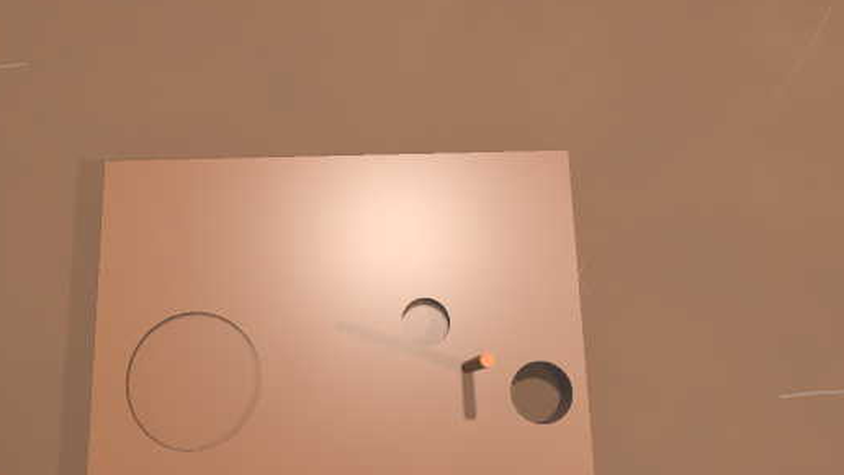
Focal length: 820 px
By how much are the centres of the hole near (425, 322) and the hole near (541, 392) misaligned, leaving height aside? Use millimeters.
47 mm
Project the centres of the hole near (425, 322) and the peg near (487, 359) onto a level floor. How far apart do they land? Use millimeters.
22 mm
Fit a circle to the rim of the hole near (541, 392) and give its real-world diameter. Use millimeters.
22 mm
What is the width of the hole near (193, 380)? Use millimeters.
49 mm
